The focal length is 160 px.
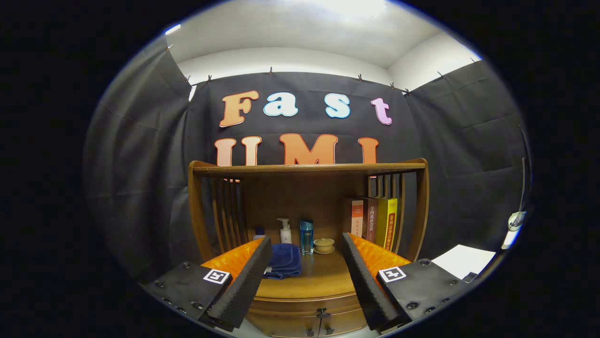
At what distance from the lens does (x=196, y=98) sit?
0.945 metres

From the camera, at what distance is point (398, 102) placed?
111.9 centimetres

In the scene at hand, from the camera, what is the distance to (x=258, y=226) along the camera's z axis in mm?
588

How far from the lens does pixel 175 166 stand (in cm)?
78.4

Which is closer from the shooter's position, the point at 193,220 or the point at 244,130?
the point at 193,220

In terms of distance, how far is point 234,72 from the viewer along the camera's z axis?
109.7cm

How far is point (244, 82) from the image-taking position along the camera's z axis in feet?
3.323

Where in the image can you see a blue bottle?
[306,236]

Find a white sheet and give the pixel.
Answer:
(463, 260)

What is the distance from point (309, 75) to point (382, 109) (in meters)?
0.686

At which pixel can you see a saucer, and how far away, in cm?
(324,253), 54.1 cm

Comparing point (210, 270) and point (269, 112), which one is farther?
point (269, 112)

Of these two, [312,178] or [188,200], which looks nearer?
[312,178]

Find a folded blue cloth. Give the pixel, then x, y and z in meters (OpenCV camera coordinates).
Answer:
[284, 261], at (-0.053, 0.337, 0.411)

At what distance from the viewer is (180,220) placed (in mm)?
709

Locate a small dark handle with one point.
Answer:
(322,313)

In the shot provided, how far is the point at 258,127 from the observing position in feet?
3.075

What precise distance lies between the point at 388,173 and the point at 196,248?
1.179 meters

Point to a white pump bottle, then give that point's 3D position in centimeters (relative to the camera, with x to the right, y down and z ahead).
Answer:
(285, 232), at (-6.0, 29.9, 58.3)

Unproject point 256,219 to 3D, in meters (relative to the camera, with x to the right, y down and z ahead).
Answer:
(-0.188, 0.249, 0.620)

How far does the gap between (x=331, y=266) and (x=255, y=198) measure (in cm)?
43.8

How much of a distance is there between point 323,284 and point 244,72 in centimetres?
173.9

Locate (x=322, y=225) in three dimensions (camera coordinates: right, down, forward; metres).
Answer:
(0.097, 0.283, 0.635)
